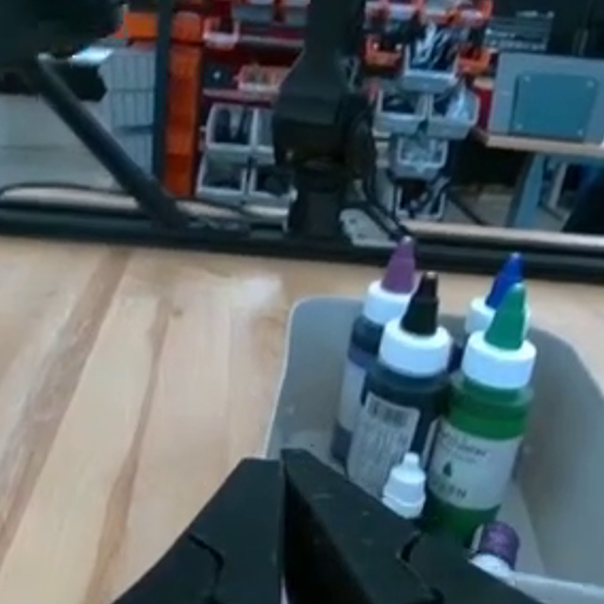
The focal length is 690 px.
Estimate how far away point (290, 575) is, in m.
0.088
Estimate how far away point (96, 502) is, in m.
0.328
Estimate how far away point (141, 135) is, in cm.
251.1
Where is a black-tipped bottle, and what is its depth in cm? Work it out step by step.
Position in the image: (409, 375)
Endpoints: (369, 375), (443, 395)
Apparent span = √((443 - 369)² + (395 - 375)²) = 77 px
True span ≈ 3.1 cm
Distance from the camera = focal length · true span / apparent span = 690 · 3.1 / 77 = 27.8 cm
